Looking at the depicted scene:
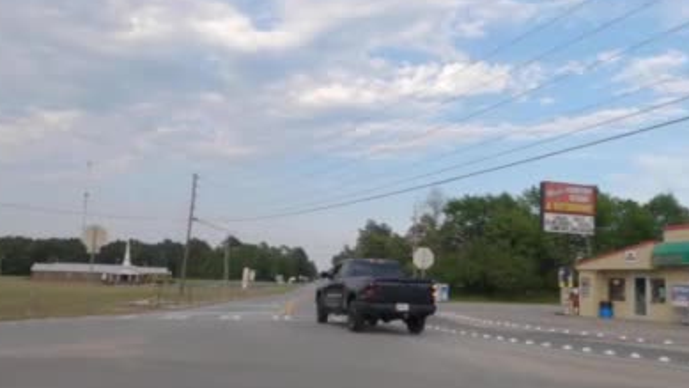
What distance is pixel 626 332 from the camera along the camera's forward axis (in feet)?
75.5

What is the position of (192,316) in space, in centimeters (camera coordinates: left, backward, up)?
(541, -2627, -438)

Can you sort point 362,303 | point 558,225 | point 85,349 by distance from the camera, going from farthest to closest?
point 558,225
point 362,303
point 85,349

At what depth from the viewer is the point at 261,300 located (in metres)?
50.3

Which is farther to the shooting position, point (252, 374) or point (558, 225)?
point (558, 225)

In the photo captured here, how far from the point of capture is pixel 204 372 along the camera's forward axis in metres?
10.5

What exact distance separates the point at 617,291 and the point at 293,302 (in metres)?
19.1

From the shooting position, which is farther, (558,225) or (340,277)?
(558,225)

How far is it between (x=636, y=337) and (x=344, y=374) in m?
13.3

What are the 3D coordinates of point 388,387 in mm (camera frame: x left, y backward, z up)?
(-579, -9355, -2518)

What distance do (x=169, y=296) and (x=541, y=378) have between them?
44675 millimetres

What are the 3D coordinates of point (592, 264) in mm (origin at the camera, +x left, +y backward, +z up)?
(-12445, -35526, -3556)

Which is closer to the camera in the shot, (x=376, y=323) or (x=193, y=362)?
(x=193, y=362)

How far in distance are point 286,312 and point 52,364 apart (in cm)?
1836

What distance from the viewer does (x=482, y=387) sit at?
949 cm

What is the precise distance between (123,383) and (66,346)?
5455 mm

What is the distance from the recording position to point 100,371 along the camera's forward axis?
10.6 m

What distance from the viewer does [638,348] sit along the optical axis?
55.2ft

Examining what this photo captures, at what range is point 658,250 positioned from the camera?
3081 centimetres

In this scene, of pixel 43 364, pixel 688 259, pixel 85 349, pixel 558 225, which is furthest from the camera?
pixel 558 225

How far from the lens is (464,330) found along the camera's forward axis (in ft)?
70.7

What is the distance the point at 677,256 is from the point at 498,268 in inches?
1877

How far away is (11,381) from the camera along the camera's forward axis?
31.5ft
